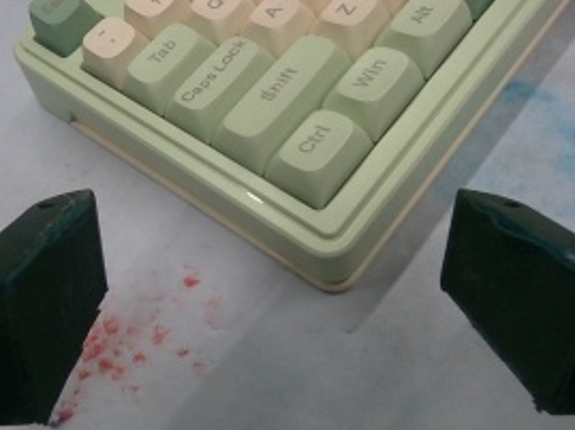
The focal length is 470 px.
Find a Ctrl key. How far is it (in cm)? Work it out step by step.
Position in the image: (328, 146)
Edges: (292, 193), (347, 119)
Apparent span = sqrt((347 - 292)**2 + (193 - 119)**2) = 92 px
Real span ~ 2.2 cm
Depth = focal length * real span / apparent span = 470 * 2.2 / 92 = 11.2 cm
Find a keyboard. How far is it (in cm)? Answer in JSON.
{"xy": [291, 103], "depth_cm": 11.8}
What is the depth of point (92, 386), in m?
0.13
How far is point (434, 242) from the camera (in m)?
0.12
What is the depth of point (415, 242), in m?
0.12
